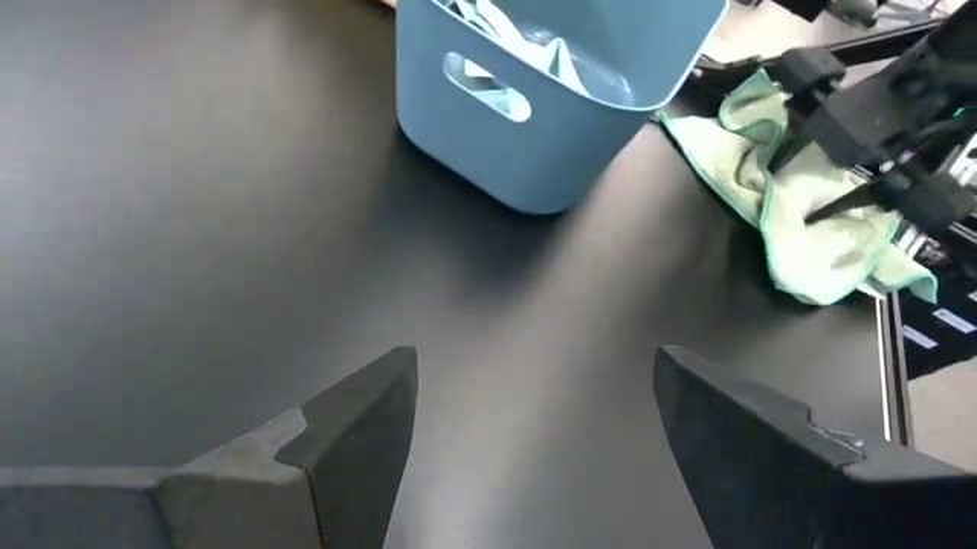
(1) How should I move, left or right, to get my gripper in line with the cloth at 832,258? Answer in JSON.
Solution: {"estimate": "right"}
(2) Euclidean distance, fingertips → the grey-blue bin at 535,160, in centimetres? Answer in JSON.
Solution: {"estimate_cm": 22}
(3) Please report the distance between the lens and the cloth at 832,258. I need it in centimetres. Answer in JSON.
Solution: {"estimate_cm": 40}
